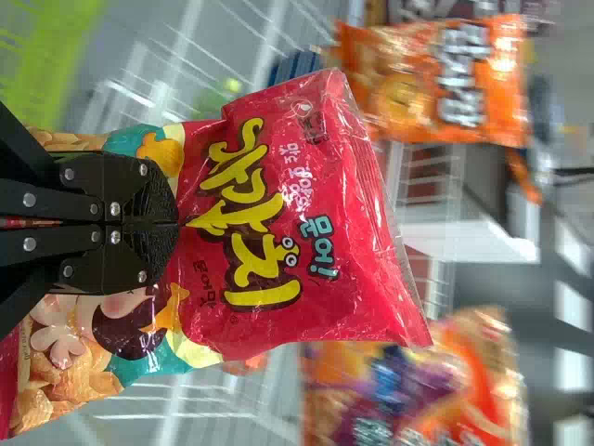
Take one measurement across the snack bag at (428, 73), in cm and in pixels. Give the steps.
True size ~ 13.8 cm
Edge pixels: (427, 23), (431, 142)
Size in pixels = sqrt((431 - 427)**2 + (142 - 23)**2) = 119 px
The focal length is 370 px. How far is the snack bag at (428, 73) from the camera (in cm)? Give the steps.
Distance = focal length * true size / size in pixels = 370 * 13.8 / 119 = 42.9 cm
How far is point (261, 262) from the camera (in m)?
0.17
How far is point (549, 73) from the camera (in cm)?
169.0
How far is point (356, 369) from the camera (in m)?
0.36
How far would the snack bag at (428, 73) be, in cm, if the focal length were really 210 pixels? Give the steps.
Distance = focal length * true size / size in pixels = 210 * 13.8 / 119 = 24.4 cm
